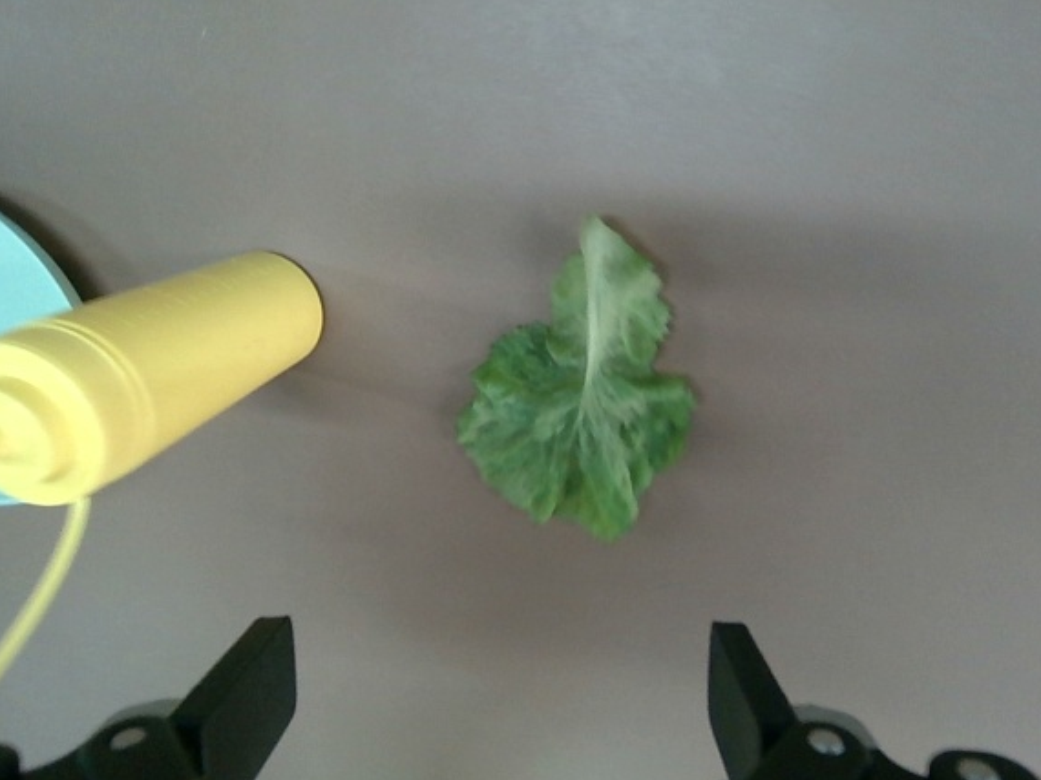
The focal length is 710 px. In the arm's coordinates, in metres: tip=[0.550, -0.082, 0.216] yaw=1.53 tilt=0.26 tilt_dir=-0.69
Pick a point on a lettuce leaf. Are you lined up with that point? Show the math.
Lettuce leaf: at (570, 428)
Spot straight below the gripper: (593, 372)
Gap right in the image ≈ -0.014 m
Gap up in the image ≈ -0.034 m
Image right, in the arm's axes = (cos(yaw), sin(yaw)) = (cos(1.53), sin(1.53)) = (0.041, 0.999)
Image up, in the arm's axes = (-sin(yaw), cos(yaw)) = (-0.999, 0.041)
Move = gap right × image right + gap up × image up = -0.014 × (0.041, 0.999) + (-0.034) × (-0.999, 0.041) = (0.033, -0.015) m
Target = tip + move = (0.550, -0.082) + (0.033, -0.015) = (0.583, -0.097) m
Distance to move = √(0.033² + (-0.015)²) = 0.036 m
Lined up (within 0.02 m)? 0.036 ≥ 0.02, so no
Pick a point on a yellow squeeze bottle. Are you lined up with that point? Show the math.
Yellow squeeze bottle: at (79, 395)
Spot straight below the gripper: (593, 372)
Gap right in the image ≈ -0.156 m
Gap up in the image ≈ 0.034 m (measured parallel to the ground, though from here the point appears below the landing spot)
Image right, in the arm's axes = (cos(yaw), sin(yaw)) = (cos(1.53), sin(1.53)) = (0.041, 0.999)
Image up, in the arm's axes = (-sin(yaw), cos(yaw)) = (-0.999, 0.041)
Move = gap right × image right + gap up × image up = -0.156 × (0.041, 0.999) + 0.034 × (-0.999, 0.041) = (-0.040, -0.154) m
Target = tip + move = (0.550, -0.082) + (-0.040, -0.154) = (0.510, -0.236) m
Distance to move = √((-0.040)² + (-0.154)²) = 0.159 m
Lined up (within 0.02 m)? 0.159 ≥ 0.02, so no
